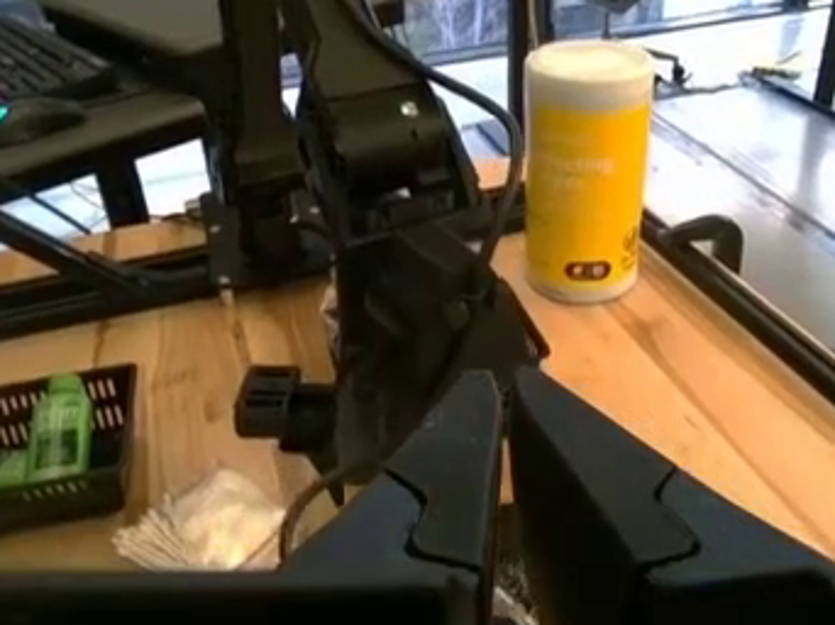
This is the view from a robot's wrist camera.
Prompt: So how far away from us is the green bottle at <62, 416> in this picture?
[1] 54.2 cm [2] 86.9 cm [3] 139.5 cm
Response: [1]

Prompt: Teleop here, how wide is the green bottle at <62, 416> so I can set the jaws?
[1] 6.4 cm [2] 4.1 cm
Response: [2]

